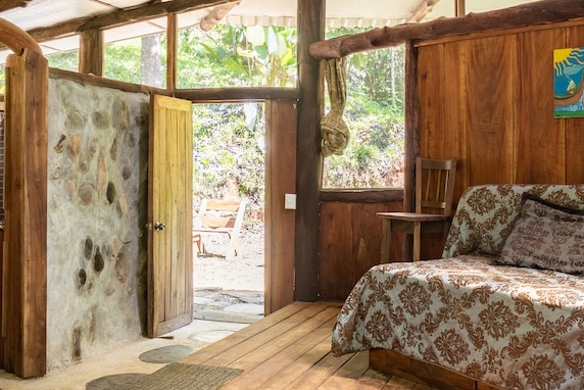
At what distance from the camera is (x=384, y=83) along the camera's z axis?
6.27 metres

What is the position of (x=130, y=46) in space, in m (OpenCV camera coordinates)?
(-2.97, -2.81, 12.83)

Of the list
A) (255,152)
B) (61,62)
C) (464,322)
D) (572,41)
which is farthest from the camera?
(255,152)

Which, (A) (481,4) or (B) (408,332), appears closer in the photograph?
(B) (408,332)

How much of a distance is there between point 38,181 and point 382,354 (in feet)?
7.80

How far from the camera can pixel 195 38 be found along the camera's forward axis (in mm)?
10829

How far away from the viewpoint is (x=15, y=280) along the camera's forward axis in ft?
14.5

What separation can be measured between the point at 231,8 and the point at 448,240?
3386mm

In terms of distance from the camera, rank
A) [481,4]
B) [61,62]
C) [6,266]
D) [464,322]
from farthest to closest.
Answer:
[61,62], [481,4], [6,266], [464,322]

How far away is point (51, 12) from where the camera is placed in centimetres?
655

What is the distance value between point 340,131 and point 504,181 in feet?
5.32

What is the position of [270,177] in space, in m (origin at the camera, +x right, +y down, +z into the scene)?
(-0.17, -0.16, 5.87)

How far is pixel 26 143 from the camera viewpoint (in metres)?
4.31

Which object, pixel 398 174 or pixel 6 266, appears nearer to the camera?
pixel 6 266

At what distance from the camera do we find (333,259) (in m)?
5.53

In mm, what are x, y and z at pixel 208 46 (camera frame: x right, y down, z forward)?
(-1221, -2263, 10155)

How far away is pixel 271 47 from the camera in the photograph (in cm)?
877

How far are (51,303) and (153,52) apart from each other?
570cm

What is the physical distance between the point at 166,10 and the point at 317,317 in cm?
336

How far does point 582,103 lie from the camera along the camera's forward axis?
3.70 metres

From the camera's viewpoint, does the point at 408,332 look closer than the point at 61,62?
Yes

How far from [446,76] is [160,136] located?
7.59ft

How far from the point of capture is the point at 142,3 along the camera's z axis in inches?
259
